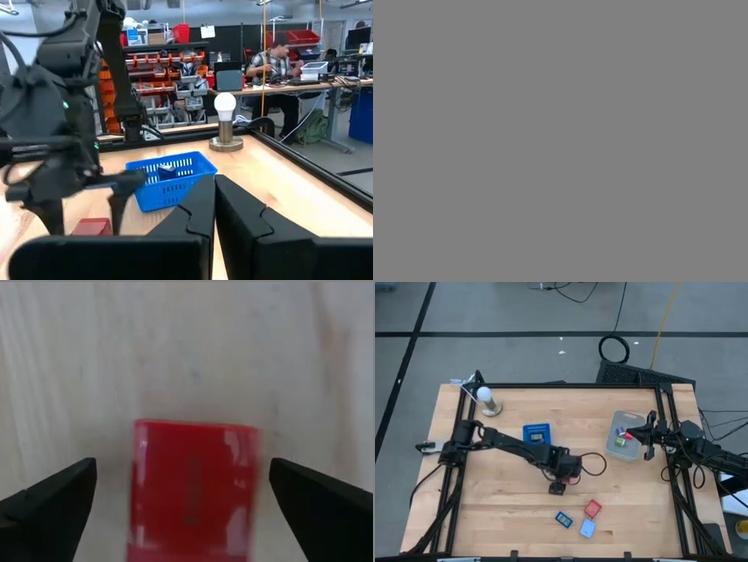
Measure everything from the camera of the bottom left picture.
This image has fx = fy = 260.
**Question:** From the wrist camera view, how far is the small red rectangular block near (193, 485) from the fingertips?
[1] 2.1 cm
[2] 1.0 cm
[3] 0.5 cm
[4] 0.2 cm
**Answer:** [1] 2.1 cm

